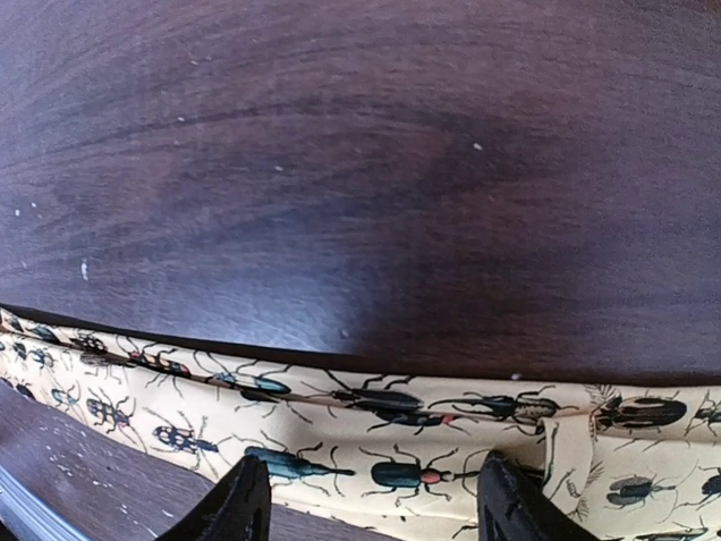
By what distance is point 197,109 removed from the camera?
0.10 meters

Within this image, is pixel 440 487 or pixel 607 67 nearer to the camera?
pixel 607 67

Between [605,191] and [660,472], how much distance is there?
78mm

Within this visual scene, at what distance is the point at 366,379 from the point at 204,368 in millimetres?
52

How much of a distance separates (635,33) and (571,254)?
56 millimetres

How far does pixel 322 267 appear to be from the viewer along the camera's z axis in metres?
0.10

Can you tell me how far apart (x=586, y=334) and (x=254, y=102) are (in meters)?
0.10

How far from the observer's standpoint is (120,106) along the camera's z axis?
10.2cm

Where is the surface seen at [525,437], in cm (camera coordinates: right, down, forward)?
(4.0, 4.1, 8.2)

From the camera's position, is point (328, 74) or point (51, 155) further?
point (51, 155)

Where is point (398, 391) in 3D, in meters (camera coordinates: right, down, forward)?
(0.010, 0.031, 0.094)

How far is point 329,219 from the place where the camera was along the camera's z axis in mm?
92

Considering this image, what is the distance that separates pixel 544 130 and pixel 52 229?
7.06 inches

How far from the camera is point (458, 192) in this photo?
82 millimetres

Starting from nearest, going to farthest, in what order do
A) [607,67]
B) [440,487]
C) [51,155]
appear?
[607,67] → [440,487] → [51,155]

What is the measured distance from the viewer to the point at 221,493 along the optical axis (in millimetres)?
71

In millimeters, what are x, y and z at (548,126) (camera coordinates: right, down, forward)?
(41, -31, 73)

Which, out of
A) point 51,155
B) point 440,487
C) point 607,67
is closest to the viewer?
point 607,67

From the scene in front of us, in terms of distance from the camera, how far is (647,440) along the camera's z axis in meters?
0.07

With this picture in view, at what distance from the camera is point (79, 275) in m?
0.13

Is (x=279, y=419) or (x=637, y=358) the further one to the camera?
(x=279, y=419)

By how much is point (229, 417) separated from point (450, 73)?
10.9 cm

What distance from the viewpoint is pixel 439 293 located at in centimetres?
8.8
